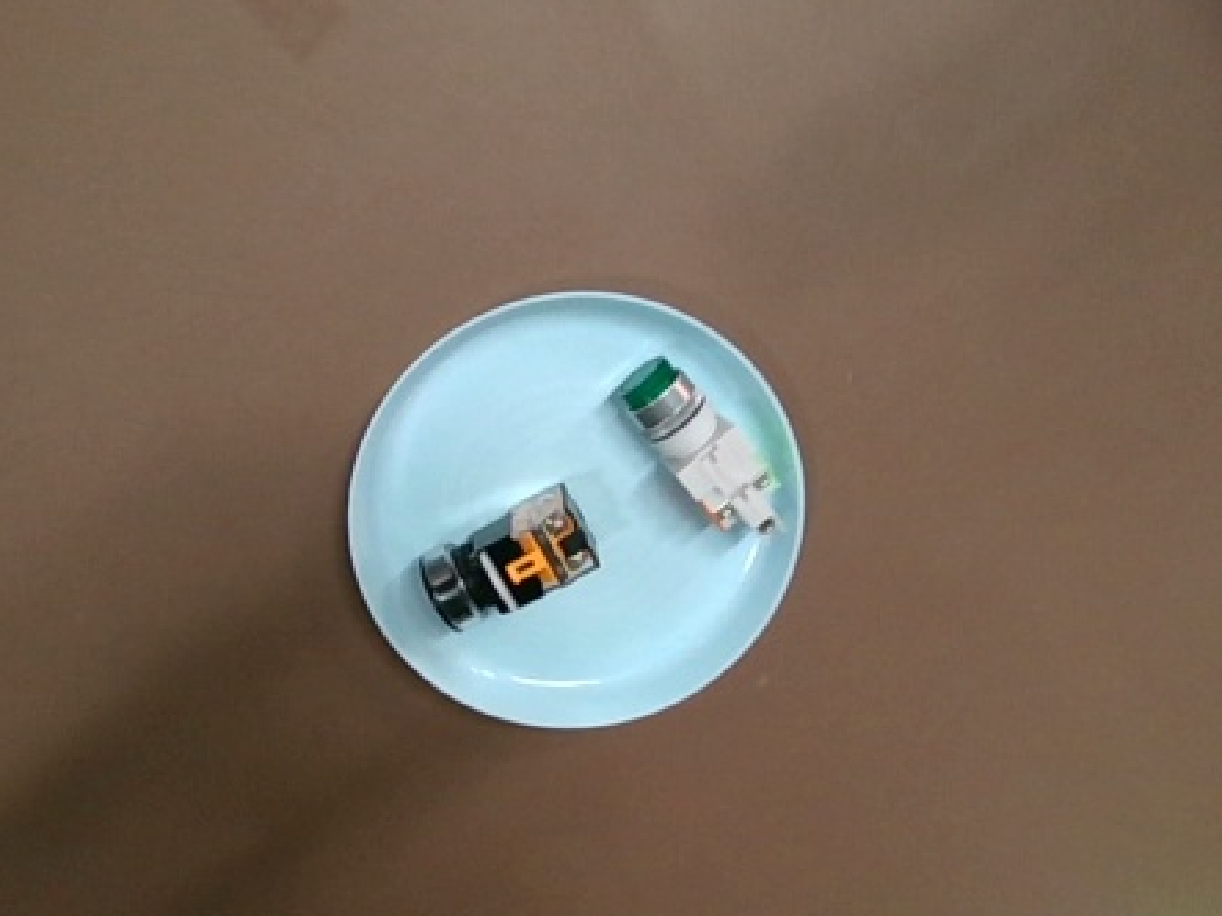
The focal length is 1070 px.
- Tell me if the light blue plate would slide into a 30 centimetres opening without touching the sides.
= yes
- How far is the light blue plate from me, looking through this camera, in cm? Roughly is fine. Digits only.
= 43
